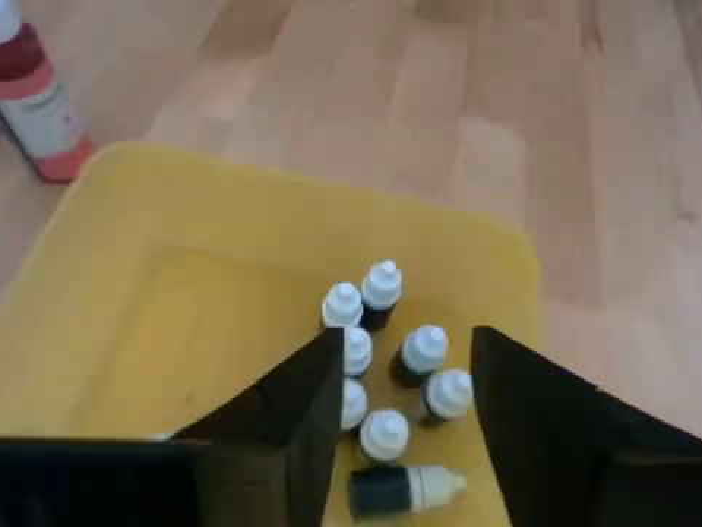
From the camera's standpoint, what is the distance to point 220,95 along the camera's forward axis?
1.037 ft

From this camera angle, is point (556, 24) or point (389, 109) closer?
point (389, 109)

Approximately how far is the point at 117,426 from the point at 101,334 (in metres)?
0.05

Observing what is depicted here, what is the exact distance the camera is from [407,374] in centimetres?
21.3

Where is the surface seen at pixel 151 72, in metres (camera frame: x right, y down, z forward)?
(-0.135, -0.129, 0.320)

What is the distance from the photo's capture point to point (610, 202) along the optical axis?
306 mm

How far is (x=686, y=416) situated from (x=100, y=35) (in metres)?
0.43

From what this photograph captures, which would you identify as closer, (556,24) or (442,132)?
(442,132)

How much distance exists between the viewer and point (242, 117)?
1.011ft

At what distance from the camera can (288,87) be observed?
1.076 feet

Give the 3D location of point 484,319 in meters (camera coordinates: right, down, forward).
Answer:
(0.071, 0.030, 0.252)

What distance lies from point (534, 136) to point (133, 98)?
270 mm

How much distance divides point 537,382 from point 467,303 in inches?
7.10

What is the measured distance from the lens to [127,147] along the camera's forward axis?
8.00 inches

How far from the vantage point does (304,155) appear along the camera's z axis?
0.30m

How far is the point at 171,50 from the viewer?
334 mm

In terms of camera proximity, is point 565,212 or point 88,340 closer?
point 88,340

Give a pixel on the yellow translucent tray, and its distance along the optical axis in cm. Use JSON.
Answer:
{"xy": [176, 169], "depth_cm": 21.6}
